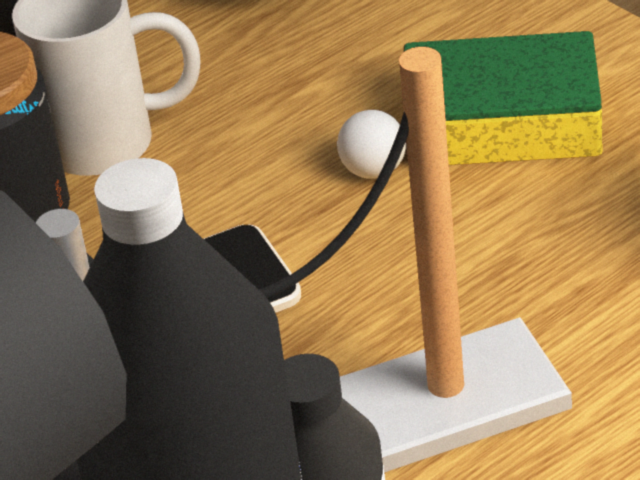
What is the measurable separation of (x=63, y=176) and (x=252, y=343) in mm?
462

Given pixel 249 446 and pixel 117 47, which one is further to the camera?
pixel 117 47

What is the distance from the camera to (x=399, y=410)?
1101 mm

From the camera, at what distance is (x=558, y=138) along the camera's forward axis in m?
1.254

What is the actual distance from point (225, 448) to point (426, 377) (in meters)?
0.312

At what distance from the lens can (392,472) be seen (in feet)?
3.576

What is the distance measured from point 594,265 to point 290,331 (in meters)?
0.172

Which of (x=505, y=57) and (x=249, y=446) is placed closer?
(x=249, y=446)

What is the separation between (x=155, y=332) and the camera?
0.795 meters

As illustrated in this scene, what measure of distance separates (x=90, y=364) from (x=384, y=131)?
596mm

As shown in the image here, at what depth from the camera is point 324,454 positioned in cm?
93.9

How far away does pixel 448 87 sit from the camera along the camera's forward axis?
126.3 cm

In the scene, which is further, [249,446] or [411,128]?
[411,128]

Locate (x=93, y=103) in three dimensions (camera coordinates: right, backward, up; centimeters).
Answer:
(-13.2, -126.2, 7.9)

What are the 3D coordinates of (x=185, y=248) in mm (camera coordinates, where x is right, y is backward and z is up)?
(-49, -796, -3)

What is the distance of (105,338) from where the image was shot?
0.668 meters

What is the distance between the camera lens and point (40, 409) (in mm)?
655
